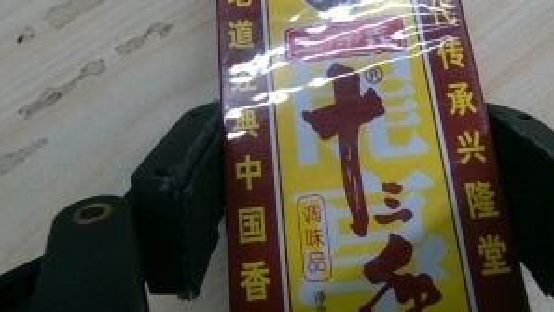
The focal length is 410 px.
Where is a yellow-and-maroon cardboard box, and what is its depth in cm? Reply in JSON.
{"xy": [372, 247], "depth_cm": 7.5}
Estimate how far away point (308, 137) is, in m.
0.08
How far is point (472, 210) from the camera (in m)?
0.08
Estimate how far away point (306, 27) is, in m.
0.09
